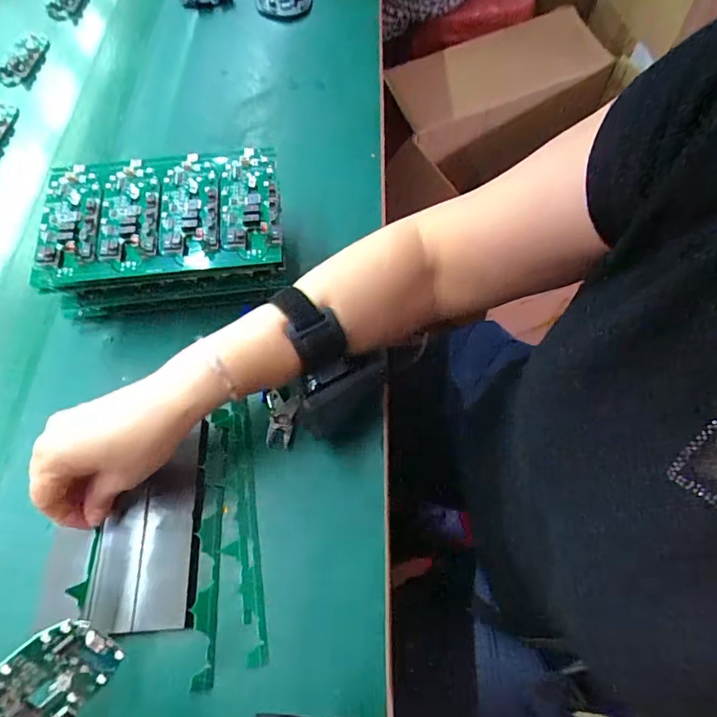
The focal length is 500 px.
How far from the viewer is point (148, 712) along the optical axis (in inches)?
12.21

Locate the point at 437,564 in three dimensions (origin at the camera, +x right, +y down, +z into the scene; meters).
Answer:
(0.079, 0.207, 0.502)

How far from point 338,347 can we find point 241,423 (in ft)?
0.353

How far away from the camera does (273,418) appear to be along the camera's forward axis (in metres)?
0.396

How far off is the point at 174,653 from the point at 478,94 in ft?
3.916

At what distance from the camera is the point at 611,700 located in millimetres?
412

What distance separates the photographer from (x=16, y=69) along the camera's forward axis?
2.060 ft

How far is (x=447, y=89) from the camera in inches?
43.35

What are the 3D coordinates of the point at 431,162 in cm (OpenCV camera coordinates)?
(16.8, -45.6, 115.5)

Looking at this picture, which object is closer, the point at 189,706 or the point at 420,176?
the point at 189,706

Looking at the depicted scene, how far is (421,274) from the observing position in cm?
35.2

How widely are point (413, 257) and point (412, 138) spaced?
85.9cm

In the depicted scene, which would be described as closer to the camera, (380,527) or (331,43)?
(380,527)

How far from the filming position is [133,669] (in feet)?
1.051

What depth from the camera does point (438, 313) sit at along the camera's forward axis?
0.383 metres

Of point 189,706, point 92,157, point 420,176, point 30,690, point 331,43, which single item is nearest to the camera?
point 30,690

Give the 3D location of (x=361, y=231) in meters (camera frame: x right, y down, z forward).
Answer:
(0.006, -0.264, 1.039)

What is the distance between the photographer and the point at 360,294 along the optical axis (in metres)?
0.345

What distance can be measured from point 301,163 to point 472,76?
0.574 m

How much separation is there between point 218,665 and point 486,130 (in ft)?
3.788

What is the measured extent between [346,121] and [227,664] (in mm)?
804

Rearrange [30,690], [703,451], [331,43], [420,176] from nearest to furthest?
[703,451] → [30,690] → [331,43] → [420,176]

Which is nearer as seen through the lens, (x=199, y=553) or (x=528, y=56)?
(x=199, y=553)
